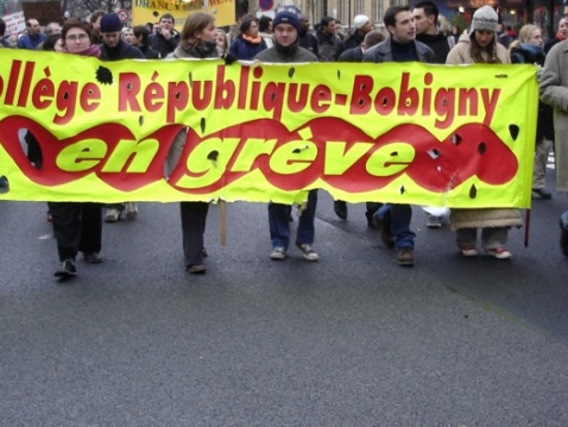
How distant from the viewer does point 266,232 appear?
380 inches

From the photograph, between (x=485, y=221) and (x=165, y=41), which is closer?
(x=485, y=221)

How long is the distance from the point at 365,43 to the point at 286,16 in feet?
13.7

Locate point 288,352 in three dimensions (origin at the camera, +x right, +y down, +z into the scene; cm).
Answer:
(2, 71, 587)

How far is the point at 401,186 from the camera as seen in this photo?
8.09 meters

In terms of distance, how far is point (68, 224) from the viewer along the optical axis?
25.6 ft

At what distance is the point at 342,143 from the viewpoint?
8.15 m

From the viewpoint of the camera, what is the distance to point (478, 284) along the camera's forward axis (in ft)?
24.4

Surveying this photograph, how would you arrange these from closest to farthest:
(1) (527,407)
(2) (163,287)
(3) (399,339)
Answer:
1. (1) (527,407)
2. (3) (399,339)
3. (2) (163,287)

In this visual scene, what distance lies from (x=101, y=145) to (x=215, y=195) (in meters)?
0.88

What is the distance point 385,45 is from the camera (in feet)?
27.4

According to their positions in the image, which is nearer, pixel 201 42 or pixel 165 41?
pixel 201 42

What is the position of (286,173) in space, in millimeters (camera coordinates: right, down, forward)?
(21, -288, 8093)

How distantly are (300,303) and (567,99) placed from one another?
7.80 feet

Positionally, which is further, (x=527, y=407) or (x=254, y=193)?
(x=254, y=193)

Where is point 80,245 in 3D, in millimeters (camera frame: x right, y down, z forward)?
(-1500, 235, 8388)

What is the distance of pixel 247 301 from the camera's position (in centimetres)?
701

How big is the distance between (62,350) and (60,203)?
204cm

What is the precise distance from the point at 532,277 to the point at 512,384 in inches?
95.8

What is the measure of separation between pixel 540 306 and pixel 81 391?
9.60 ft

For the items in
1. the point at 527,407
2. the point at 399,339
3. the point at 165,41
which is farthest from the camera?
the point at 165,41

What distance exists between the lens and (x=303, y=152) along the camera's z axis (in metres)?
8.12

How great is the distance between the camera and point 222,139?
26.4ft
